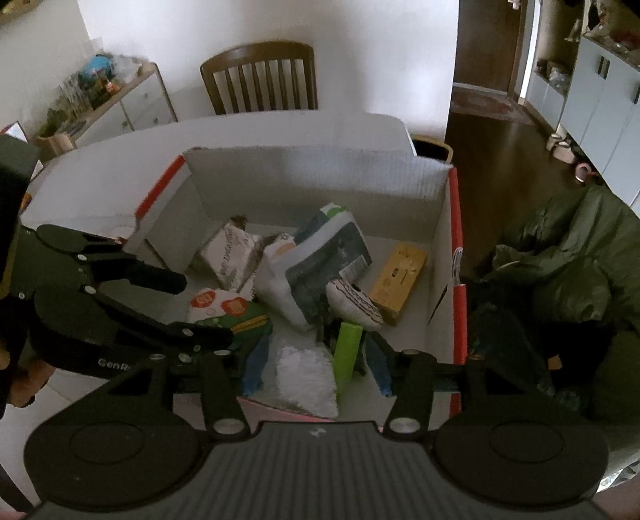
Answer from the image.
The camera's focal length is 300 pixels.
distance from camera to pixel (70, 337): 8.8 centimeters
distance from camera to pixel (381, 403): 22.2 centimeters
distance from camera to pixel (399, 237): 31.1 centimeters
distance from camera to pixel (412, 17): 77.0 centimeters
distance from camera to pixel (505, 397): 5.9 centimeters
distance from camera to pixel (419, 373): 8.0 centimeters
